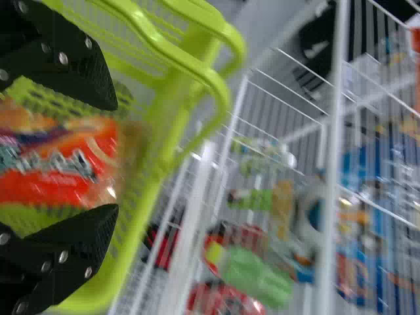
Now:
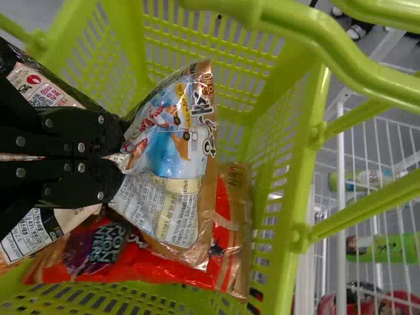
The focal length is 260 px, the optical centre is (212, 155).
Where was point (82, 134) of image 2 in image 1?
out of view
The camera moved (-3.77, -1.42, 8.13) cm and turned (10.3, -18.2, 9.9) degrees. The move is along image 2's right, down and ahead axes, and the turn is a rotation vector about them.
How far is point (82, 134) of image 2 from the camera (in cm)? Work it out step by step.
Match in image 1: out of view, so can't triangulate
Depth ~ 13.4 cm
